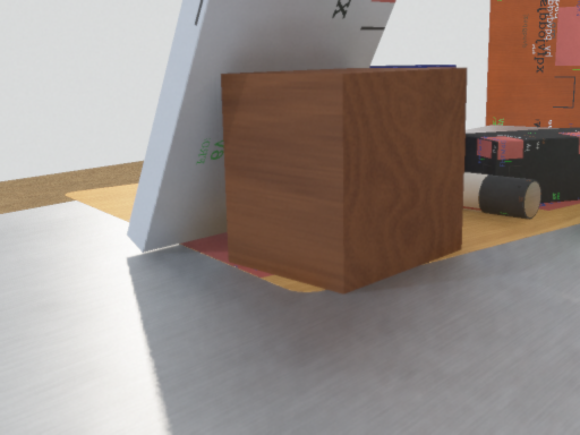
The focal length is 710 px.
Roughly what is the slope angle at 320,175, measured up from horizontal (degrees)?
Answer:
90°.
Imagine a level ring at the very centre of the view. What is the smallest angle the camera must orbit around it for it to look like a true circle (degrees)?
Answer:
77°.
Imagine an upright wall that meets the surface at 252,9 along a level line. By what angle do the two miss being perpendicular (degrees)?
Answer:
63°.
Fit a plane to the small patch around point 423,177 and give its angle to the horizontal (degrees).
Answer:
90°.
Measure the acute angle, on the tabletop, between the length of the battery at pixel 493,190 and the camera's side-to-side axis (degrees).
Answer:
43°.
